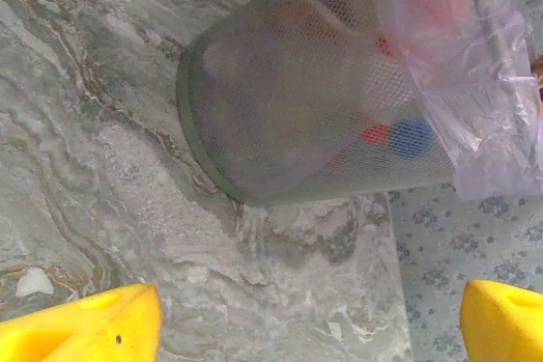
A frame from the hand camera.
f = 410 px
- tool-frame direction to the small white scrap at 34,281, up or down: down
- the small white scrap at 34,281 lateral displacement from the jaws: 0.175 meters to the left
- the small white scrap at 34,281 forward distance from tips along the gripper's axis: 0.126 meters
